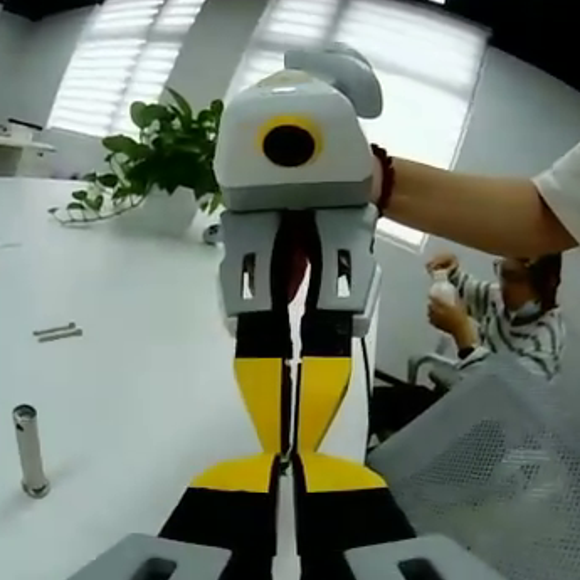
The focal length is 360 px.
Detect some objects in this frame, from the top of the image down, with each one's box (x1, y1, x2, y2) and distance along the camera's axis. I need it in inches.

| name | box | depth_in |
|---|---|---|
| green potted plant | [49, 87, 224, 230] | 29.1 |
| metal cylinder | [13, 405, 50, 498] | 5.8 |

